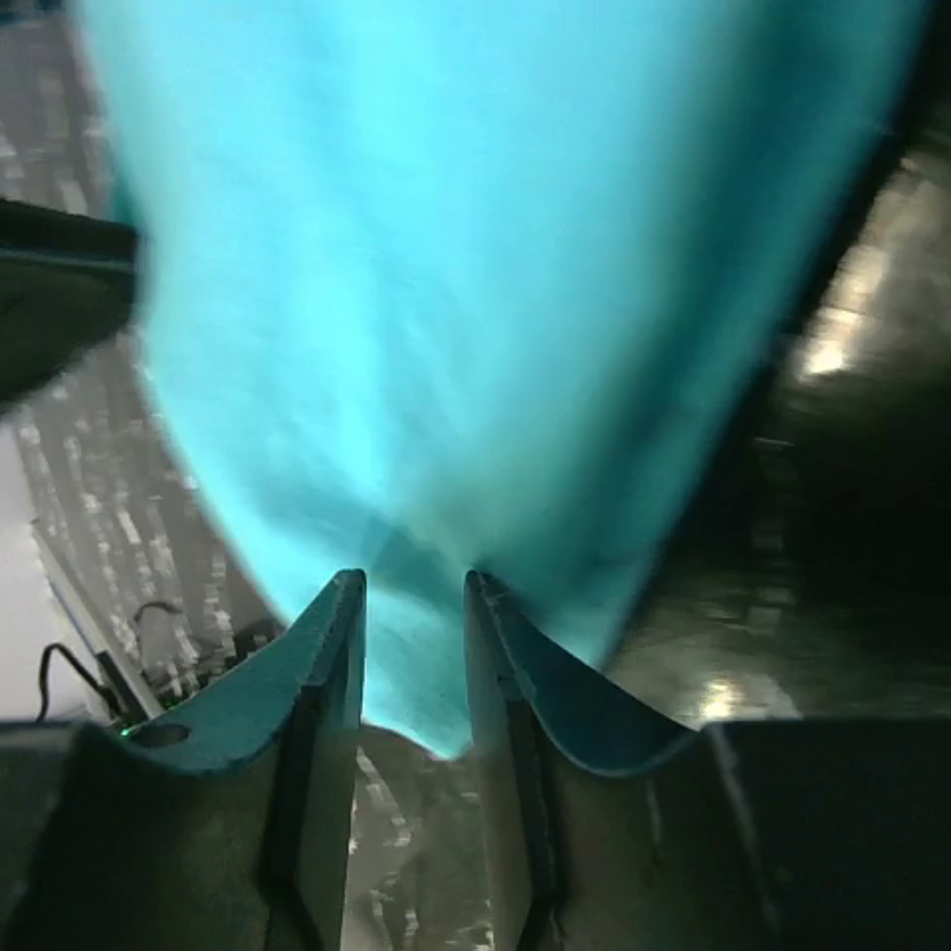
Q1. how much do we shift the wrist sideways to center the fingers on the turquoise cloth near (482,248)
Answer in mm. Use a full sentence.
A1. Lining my fingers up with the turquoise cloth near (482,248) takes a sideways move of 11 millimetres right.

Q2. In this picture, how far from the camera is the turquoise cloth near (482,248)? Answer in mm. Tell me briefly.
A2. The depth of the turquoise cloth near (482,248) is 117 millimetres.

